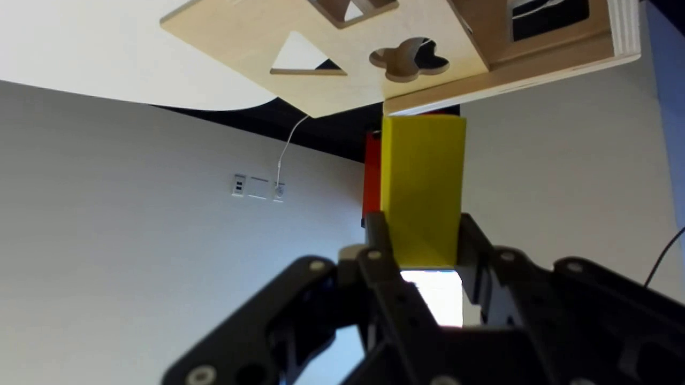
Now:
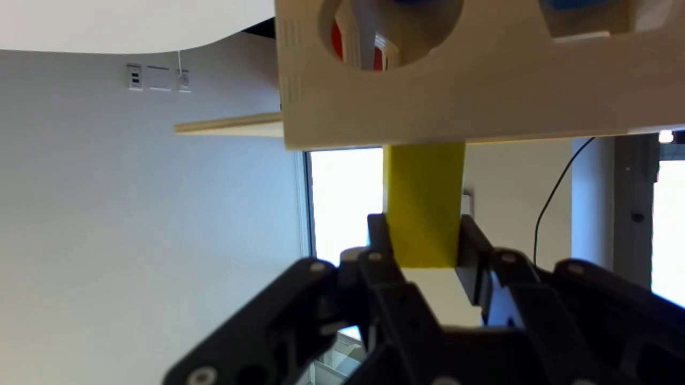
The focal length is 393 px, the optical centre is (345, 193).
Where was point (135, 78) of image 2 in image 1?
[238, 186]
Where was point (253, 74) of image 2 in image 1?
[340, 190]
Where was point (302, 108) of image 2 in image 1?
moved
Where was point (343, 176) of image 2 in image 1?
hidden
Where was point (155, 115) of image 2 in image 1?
[249, 218]
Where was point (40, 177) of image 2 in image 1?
[142, 262]
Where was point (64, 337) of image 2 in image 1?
out of view
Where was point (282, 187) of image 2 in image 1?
hidden
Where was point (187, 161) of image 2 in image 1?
[268, 264]
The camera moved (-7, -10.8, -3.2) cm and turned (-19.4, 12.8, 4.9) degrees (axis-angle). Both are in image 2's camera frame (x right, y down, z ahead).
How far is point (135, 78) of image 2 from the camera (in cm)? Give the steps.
Match in image 1: (238, 186)
Lens distortion: small
Corrected for the turn = (238, 186) rotated by (19.4, -12.8, -4.9) degrees = (117, 54)
Disparity in y = 54 − 78 = -24 px
Pixels from centre = 54 − 193 = -139 px
Depth = (focal length × move down − pixels from centre × move ahead) ÷ disparity = (393 × (-10.8) − (-139) × (-3.2)) ÷ (-24) = (-4244.4 − 444.8) ÷ (-24) = -4689.2 ÷ (-24) = 195.4 cm
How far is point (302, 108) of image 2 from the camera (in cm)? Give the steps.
Match in image 1: it moved, so can't triangulate
Depth ≈ 13.7 cm
